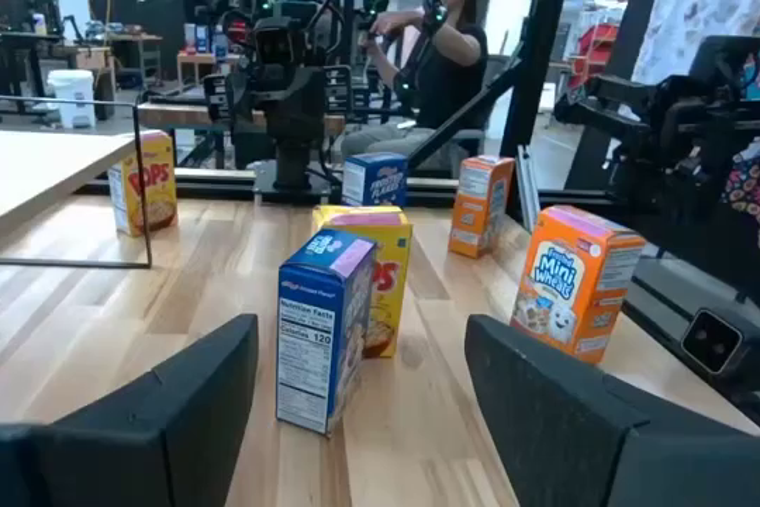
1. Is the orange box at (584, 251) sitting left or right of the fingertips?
Right.
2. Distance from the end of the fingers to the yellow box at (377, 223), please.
9.5 inches.
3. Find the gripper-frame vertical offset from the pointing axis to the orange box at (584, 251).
2.4 inches down.
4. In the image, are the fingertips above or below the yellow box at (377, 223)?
Below.
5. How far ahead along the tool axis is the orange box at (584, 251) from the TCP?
9.3 inches.
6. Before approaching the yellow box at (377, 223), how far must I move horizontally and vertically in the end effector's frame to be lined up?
1.1 inches right, then 1.5 inches down.
